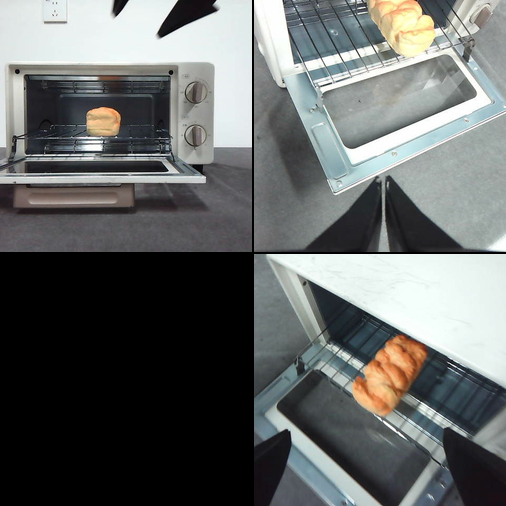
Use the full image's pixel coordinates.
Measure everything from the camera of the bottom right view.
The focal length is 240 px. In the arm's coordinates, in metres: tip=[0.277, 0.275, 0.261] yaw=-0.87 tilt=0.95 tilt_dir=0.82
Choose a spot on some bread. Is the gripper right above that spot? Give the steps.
Bread: at (390, 374)
Where the gripper would land: (392, 495)
Gap right in the picture ≈ 0.009 m
Gap up in the picture ≈ 0.107 m
Picture right, in the arm's axes = (cos(yaw), sin(yaw)) = (cos(-0.87), sin(-0.87)) = (0.645, -0.764)
Picture up, in the arm's axes = (-sin(yaw), cos(yaw)) = (0.764, 0.645)
Move = gap right × picture right + gap up × picture up = 0.009 × (0.645, -0.764) + 0.107 × (0.764, 0.645) = (0.088, 0.062) m
Goal = tip + move = (0.277, 0.275) + (0.088, 0.062) = (0.365, 0.337) m
Distance to move = √(0.088² + 0.062²) = 0.108 m
Lined up (within 0.02 m)? 0.108 ≥ 0.02, so no
